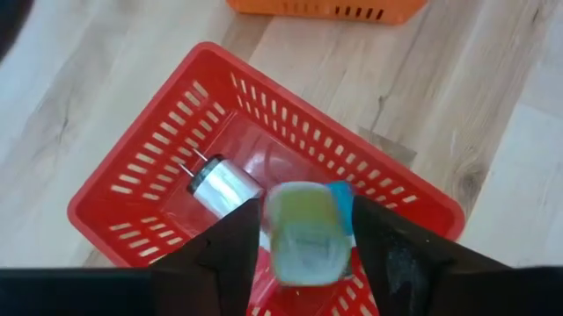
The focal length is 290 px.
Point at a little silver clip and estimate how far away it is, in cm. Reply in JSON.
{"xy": [222, 186], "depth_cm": 15.6}
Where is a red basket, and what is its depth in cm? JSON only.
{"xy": [141, 167], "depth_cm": 15.9}
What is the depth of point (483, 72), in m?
0.190
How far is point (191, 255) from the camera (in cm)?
6.2
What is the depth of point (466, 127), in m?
0.185
